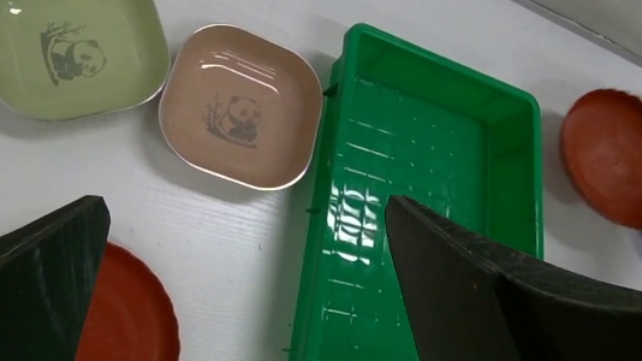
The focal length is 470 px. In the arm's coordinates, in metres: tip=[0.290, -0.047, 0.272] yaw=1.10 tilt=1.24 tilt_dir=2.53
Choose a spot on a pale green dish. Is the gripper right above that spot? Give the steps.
Pale green dish: pixel (69, 27)
Going straight down, the gripper lands at: (145, 268)
Error right in the image ≈ -0.079 m
Error up in the image ≈ 0.206 m
Image right, in the arm's axes = (cos(yaw), sin(yaw)) = (cos(1.10), sin(1.10)) = (0.454, 0.891)
Image up, in the arm's axes = (-sin(yaw), cos(yaw)) = (-0.891, 0.454)
Move = error right × image right + error up × image up = -0.079 × (0.454, 0.891) + 0.206 × (-0.891, 0.454) = (-0.219, 0.023) m
Goal = tip + move = (0.290, -0.047) + (-0.219, 0.023) = (0.071, -0.024) m
Distance to move = √((-0.219)² + 0.023²) = 0.220 m
Lined up (within 0.02 m)? 0.220 ≥ 0.02, so no
